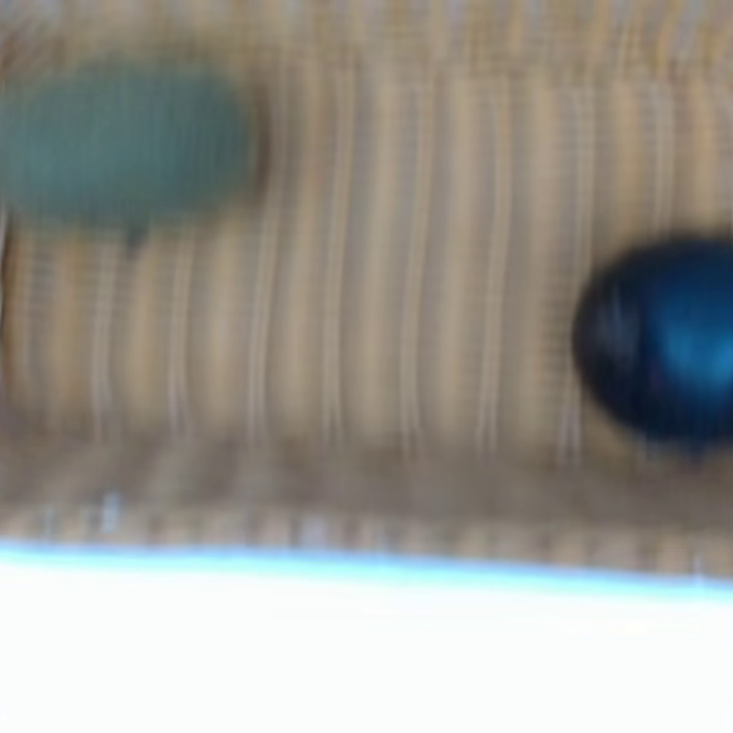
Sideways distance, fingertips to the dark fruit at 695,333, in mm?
right: 97 millimeters
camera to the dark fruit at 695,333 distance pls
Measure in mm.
~276 millimeters
